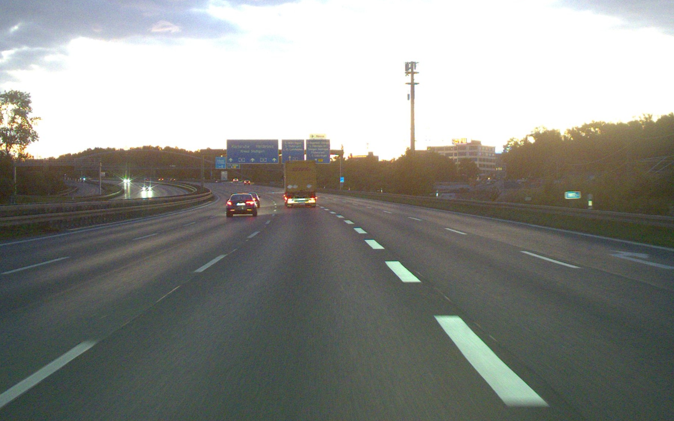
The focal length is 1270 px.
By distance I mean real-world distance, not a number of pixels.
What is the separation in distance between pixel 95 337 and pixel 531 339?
4.61 meters

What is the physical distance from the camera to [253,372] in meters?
11.0

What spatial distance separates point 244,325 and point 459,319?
2.59 m

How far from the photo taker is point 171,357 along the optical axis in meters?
12.0

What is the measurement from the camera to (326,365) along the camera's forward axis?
11319 mm

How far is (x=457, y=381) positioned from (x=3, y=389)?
142 inches

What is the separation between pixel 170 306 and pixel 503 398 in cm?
852

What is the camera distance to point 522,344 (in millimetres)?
12893

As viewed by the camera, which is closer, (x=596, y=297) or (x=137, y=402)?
(x=137, y=402)

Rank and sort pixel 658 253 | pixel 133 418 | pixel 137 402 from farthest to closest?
pixel 658 253, pixel 137 402, pixel 133 418

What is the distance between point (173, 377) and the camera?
1066cm

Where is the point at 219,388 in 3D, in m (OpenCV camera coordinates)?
(-0.93, 1.40, 10.05)

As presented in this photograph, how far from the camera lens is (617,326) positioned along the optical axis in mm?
14469

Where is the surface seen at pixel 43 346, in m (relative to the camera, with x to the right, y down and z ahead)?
(-2.94, 1.36, 12.77)

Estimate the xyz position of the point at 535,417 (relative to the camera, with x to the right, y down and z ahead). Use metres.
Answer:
(1.39, 1.43, 8.89)

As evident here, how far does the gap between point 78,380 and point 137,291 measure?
365 inches

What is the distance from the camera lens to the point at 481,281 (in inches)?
851

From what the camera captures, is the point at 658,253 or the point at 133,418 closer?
the point at 133,418

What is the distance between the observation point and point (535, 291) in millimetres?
19233

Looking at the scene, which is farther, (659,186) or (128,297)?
(659,186)

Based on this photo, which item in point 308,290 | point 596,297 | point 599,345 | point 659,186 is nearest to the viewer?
point 599,345

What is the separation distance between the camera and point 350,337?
534 inches

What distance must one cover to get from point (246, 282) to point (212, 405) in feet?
40.3
